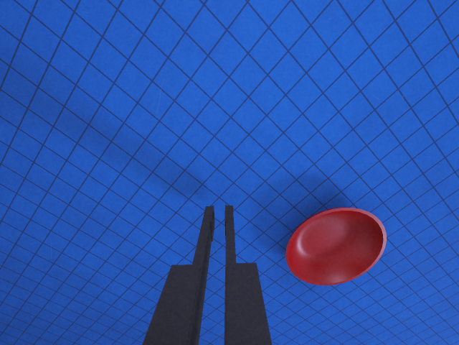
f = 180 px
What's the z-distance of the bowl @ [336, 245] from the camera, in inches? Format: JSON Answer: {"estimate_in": 7.5}
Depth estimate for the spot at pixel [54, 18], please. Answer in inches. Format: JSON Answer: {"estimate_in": 4.8}
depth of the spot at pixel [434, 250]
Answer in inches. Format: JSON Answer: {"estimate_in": 7.9}
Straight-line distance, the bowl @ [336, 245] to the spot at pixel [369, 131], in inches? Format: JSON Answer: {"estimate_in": 4.7}
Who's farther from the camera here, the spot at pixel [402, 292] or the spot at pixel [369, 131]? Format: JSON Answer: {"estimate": "spot at pixel [402, 292]"}
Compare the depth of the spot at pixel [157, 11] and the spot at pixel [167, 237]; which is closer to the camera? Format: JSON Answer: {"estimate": "spot at pixel [157, 11]"}
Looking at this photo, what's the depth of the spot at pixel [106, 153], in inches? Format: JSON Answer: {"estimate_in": 6.2}
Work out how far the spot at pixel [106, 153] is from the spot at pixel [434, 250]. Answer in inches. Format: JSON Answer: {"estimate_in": 14.1}
